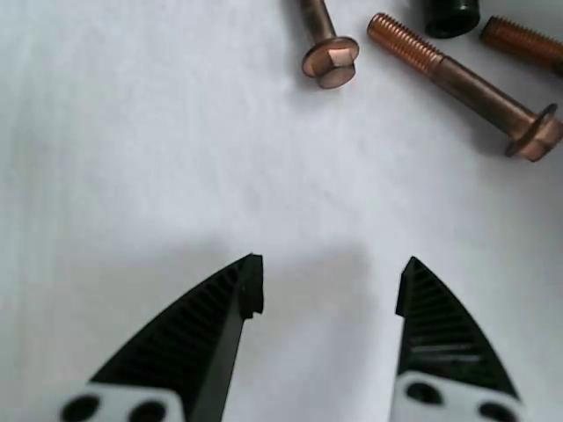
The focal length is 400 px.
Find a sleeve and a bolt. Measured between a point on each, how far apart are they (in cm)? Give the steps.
Sleeve: pixel (450, 14), depth ≈ 13.1 cm
Bolt: pixel (327, 54), depth ≈ 13.5 cm
Offset in the image plane ≈ 4.2 cm
Depth offset = 13.5 - 13.1 = 0.4 cm
Total distance = √(offset in the image plane² + depth offset²) = √(4.2² + 0.4²) = 4.2 cm
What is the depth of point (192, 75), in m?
0.149
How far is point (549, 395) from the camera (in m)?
0.124
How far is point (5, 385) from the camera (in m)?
0.138
